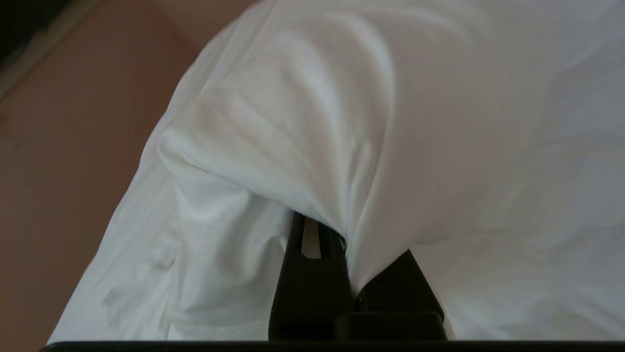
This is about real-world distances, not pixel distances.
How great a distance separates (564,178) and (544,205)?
0.124ft

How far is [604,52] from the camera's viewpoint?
0.38 meters

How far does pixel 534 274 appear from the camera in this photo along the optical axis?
1.028 ft

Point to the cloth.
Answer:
[302,127]

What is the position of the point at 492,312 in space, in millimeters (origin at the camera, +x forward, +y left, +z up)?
(319, -183, -138)

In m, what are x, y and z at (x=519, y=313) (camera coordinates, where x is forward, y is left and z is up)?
(0.306, -0.202, -0.134)

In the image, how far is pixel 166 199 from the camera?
85.6cm

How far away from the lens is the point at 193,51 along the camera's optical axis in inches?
81.98

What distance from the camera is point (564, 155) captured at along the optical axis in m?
0.34

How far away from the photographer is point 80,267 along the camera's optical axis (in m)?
1.47

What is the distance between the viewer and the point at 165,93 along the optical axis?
1898 mm

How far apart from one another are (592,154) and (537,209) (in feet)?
0.28

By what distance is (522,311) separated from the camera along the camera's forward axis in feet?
1.00
